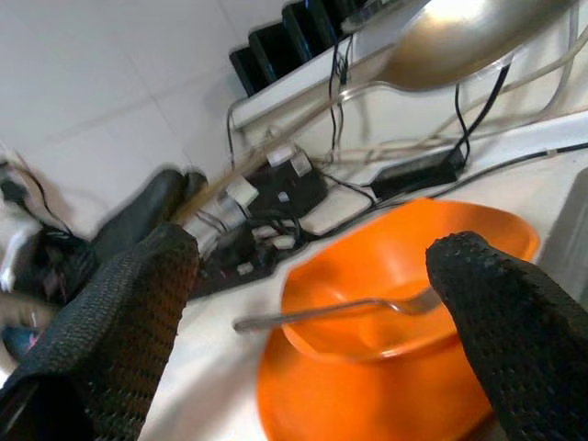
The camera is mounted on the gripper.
Calculate the distance from the spot at pixel x=234, y=84 to the fork at x=322, y=311. Don't use digits.
seven hundred thirty-seven millimetres
In this image, is the fork at x=322, y=311 over 600 millimetres away from the camera? Write 1 for yes and 0 for no.
0
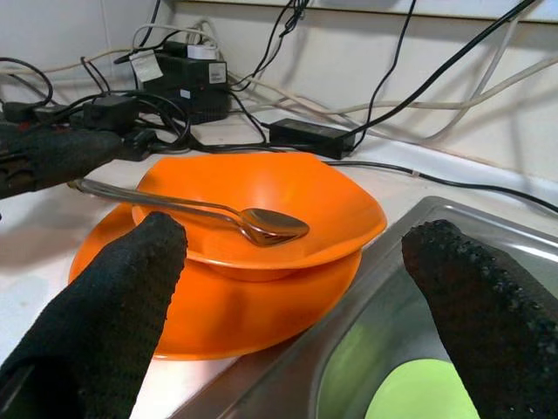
Calculate the distance from the bowl at x=261, y=188 to the spot at pixel x=391, y=169. Don't use digits.
two hundred forty-one millimetres
In this image, is the bowl at x=261, y=188 over 540 millimetres away from the camera? Write 1 for yes and 0 for no.
0
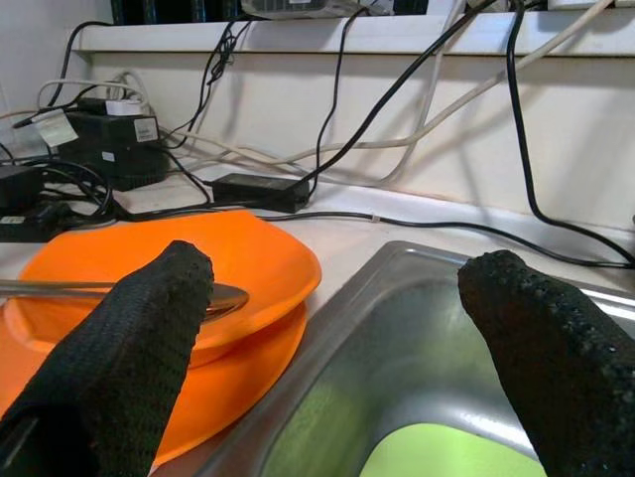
Calculate the distance from the spot at pixel x=153, y=127 to the spoon at x=226, y=296. Don't use digits.
four hundred forty-three millimetres
In this image, is the spot at pixel x=285, y=438 over 100 millimetres away from the camera? Write 1 for yes and 0 for no.
1
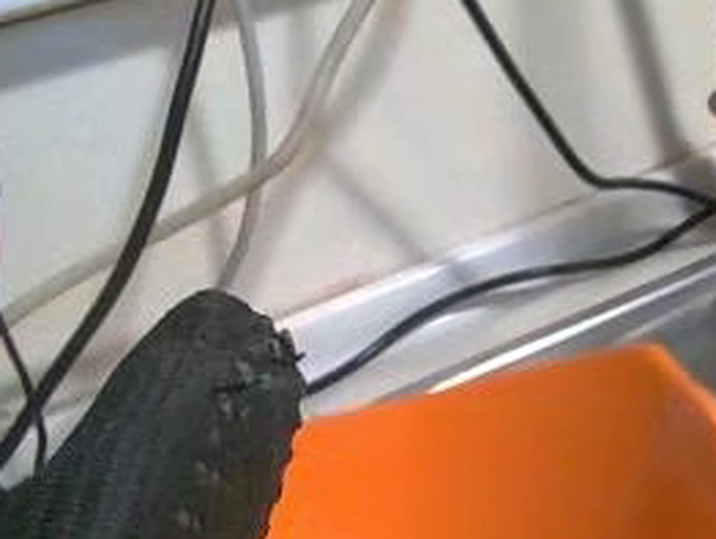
Calculate the distance from the spot at pixel x=31, y=91 to the spot at pixel x=711, y=280. Don't use digits.
three hundred nineteen millimetres
In this image, is the spot at pixel x=627, y=354 over 100 millimetres away from the camera? Write 1 for yes and 0 for no.
1
